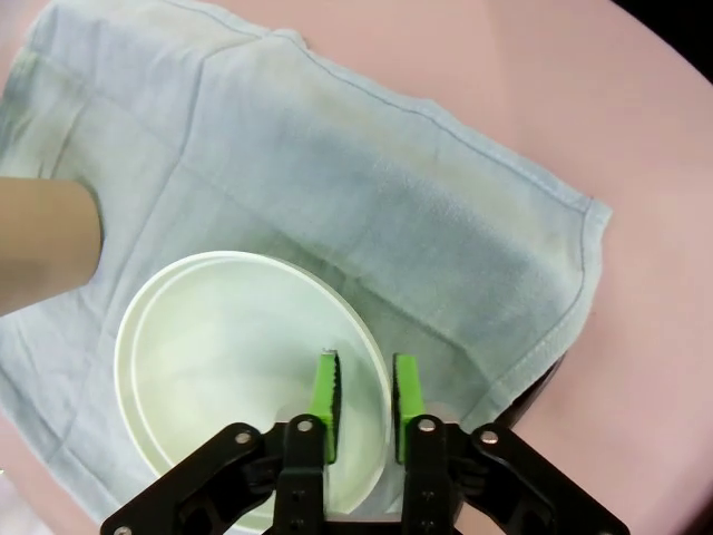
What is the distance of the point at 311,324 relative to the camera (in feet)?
0.52

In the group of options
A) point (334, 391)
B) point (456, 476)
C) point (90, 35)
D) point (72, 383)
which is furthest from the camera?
point (72, 383)

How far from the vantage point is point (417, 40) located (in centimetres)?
17.2

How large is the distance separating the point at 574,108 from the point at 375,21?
106 mm

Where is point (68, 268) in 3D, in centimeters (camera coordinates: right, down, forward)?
(-16.1, -0.5, 18.1)

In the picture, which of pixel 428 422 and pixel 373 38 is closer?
pixel 428 422

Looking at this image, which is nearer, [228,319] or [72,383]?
[228,319]

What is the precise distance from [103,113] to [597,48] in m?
0.28

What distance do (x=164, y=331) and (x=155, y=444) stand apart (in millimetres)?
56

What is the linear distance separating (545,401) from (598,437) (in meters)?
0.04

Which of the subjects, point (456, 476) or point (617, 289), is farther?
point (617, 289)

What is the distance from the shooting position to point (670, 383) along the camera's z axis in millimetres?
159

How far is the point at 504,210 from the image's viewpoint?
16.0 cm

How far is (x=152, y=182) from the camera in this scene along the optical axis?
19.4 cm

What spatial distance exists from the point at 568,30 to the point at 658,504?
26.5cm

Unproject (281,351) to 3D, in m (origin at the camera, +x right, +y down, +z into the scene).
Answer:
(-0.034, 0.032, 0.168)

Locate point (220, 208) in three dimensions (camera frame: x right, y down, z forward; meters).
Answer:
(-0.069, -0.033, 0.187)

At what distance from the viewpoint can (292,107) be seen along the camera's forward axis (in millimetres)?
158

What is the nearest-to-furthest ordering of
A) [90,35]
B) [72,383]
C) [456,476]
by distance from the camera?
1. [456,476]
2. [90,35]
3. [72,383]

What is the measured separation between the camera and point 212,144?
0.18 m

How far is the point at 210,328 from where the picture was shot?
6.71 inches

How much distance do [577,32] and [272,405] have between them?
9.23 inches

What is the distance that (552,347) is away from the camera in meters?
0.14
